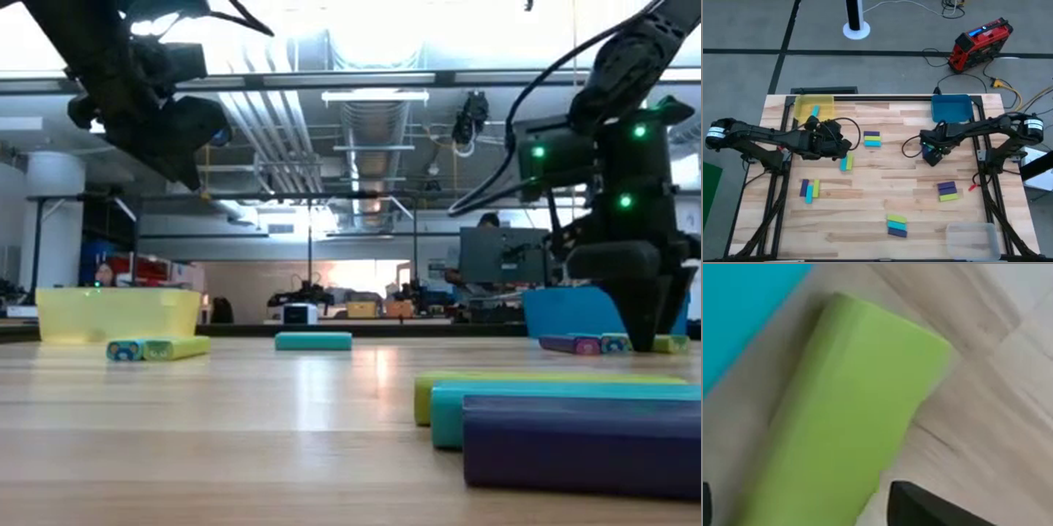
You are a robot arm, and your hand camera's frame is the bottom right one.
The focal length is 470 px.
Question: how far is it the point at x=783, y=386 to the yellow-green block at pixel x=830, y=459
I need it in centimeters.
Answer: About 1.9 cm, straight-line.

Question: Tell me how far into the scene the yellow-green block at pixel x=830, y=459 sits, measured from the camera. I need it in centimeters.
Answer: The yellow-green block at pixel x=830, y=459 sits about 9.7 cm away.

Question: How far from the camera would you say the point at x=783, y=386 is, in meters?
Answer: Estimated at 0.101 m.

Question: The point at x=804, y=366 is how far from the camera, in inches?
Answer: The camera is 3.8 in from the point at x=804, y=366.

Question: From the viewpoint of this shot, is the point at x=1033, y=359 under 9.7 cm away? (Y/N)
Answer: N

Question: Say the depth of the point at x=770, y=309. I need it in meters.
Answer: I'd say 0.083 m.

